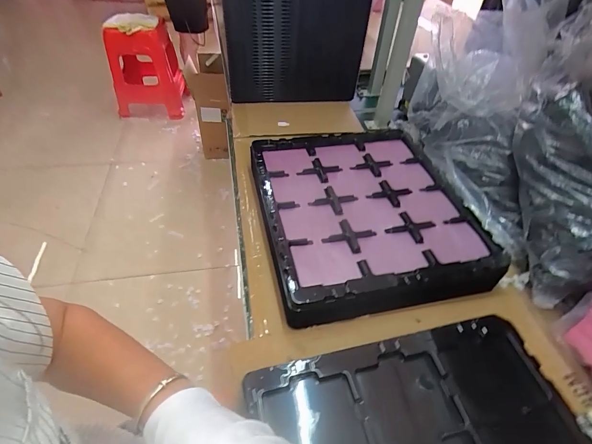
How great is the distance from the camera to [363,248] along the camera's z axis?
0.506 metres

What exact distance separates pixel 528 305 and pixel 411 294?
172 millimetres

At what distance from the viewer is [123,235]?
147.6 cm

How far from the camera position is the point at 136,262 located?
137.6 cm

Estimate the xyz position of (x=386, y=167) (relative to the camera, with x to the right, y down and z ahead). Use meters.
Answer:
(0.174, -0.105, 0.639)

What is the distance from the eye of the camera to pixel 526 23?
2.046 feet

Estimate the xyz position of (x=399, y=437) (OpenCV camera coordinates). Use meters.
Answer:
(0.107, 0.223, 0.344)

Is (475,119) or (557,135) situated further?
(475,119)

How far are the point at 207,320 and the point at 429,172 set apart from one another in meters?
0.954

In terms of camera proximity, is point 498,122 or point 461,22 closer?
point 498,122

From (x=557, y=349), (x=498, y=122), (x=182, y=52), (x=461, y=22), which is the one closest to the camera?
(x=557, y=349)

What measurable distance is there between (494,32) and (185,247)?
1270 mm

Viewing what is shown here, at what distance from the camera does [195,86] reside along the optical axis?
1564 mm

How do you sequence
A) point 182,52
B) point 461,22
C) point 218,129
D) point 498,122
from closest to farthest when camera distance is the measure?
point 498,122 < point 461,22 < point 218,129 < point 182,52

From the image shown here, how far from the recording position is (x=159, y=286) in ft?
4.276

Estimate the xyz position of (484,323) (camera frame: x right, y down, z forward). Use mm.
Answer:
(236, 128, 417)

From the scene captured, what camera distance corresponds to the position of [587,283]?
0.447m

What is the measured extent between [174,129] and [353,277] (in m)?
1.801

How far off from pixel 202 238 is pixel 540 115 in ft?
4.178

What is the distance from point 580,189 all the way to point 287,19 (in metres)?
1.372

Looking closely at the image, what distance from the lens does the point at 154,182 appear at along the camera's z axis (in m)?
1.696

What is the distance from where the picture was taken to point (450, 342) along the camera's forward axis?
40.6cm

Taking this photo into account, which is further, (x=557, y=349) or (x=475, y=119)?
(x=475, y=119)
